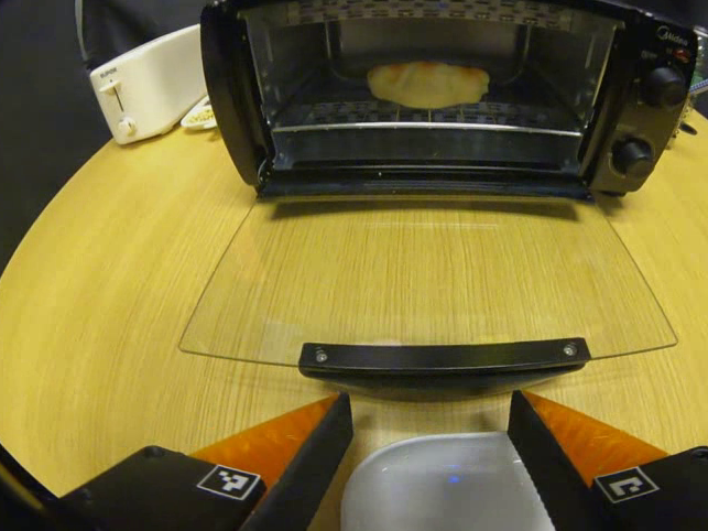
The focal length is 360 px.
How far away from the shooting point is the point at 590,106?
0.545 ft

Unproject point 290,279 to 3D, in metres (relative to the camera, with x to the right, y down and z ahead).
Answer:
(-0.041, 0.010, 0.224)

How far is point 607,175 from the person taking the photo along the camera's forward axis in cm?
18.8

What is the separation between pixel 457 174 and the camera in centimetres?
22.6

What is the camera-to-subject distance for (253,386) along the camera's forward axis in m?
0.179

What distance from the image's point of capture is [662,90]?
0.118 meters

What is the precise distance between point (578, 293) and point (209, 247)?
0.261 metres

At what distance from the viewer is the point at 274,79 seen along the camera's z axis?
0.742 feet

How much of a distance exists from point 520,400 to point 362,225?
0.167 meters

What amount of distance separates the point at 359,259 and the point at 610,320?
0.163 m

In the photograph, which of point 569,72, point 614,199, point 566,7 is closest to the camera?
point 566,7

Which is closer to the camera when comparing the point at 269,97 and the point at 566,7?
the point at 566,7

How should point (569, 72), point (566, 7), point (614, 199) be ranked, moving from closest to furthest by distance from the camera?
1. point (566, 7)
2. point (569, 72)
3. point (614, 199)

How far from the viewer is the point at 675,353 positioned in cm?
13.8

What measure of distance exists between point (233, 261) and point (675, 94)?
314mm

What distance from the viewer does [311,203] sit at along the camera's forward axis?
271 millimetres

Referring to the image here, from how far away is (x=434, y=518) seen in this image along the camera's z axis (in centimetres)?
11.6

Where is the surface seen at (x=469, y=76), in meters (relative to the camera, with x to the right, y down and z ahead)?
(0.077, -0.158, 0.213)

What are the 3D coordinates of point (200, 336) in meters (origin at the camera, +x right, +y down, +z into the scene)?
(-0.099, 0.050, 0.205)

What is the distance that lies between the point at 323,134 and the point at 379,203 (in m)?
0.079

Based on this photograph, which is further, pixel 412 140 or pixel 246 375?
pixel 412 140

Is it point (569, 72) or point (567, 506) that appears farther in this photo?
point (569, 72)

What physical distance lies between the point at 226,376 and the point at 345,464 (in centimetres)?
8.5
